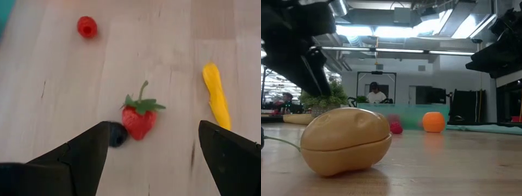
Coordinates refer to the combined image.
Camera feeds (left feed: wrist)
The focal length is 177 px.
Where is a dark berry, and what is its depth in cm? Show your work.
Position in the image: (117, 134)
Edges: (118, 123), (118, 146)
Span in the image = 146 - 123 = 23 px
Physical span ≈ 2.1 cm
Distance = focal length × physical span / span in the image = 177 × 2.1 / 23 = 16.2 cm
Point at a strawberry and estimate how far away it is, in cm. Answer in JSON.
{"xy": [138, 116], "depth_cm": 15.1}
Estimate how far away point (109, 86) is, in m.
0.192
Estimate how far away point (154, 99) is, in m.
0.182
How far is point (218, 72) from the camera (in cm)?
17.3
